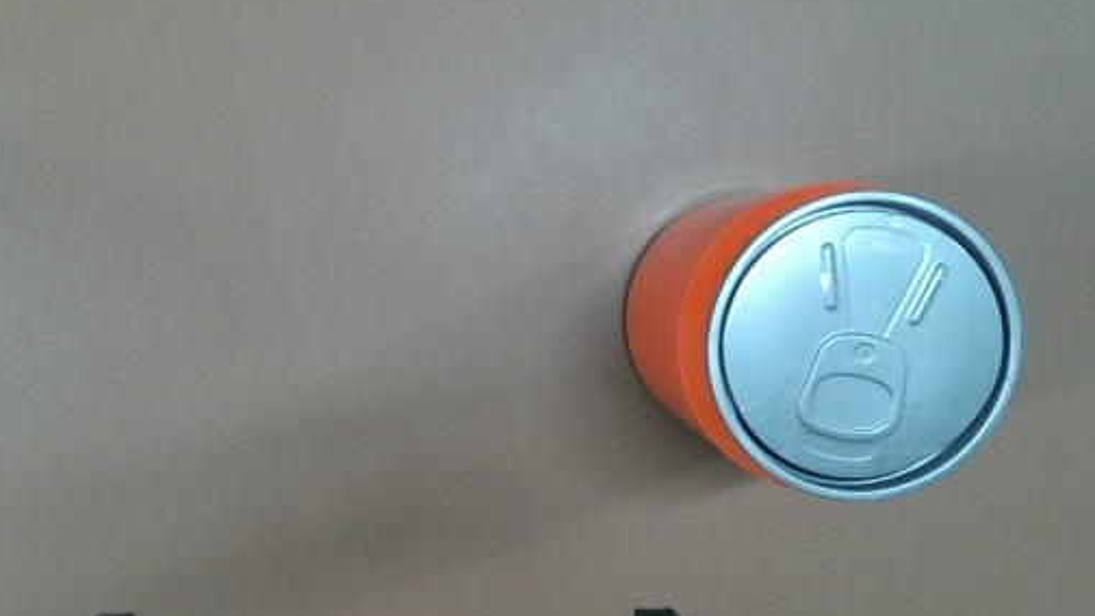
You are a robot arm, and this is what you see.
Operator: Would a 30 cm slot accommodate the orange can widthwise? Yes or no?
Robot: Yes.
Operator: If you measured the orange can with a tape, what would you get along its longest side in cm?
Robot: 24.4
Operator: What's the range from the camera to the orange can in cm?
Robot: 45.1
